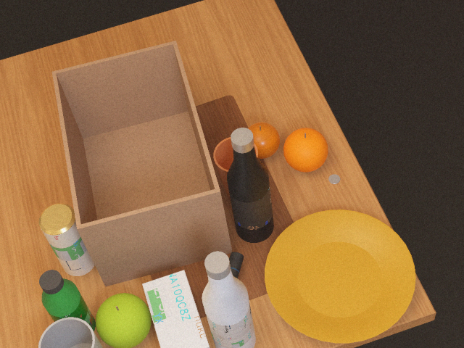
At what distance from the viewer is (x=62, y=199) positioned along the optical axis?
1.32 meters

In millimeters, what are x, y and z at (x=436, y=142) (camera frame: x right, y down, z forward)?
(585, -90, 2300)

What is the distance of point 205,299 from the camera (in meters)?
1.02

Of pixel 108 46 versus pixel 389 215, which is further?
pixel 389 215

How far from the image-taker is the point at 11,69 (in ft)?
4.93

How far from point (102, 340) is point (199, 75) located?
0.53 m

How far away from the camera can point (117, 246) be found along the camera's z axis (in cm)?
114.0

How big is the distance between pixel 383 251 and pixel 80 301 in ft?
1.47

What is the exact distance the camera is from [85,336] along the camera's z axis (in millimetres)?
1143

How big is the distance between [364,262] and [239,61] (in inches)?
18.30

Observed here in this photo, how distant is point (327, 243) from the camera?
1220 millimetres

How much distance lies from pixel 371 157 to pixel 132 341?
1321mm

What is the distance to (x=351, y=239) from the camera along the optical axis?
1.22 metres

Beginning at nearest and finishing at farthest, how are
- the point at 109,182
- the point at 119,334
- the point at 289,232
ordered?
the point at 119,334
the point at 289,232
the point at 109,182

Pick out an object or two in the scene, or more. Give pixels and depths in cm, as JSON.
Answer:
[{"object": "can", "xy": [65, 239], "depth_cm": 114.3}, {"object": "bottle", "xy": [249, 190], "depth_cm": 112.1}]

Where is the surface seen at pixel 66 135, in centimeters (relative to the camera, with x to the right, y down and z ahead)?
(-24.3, -5.6, 117.6)

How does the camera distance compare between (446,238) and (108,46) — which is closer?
(108,46)

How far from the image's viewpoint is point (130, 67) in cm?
127.9
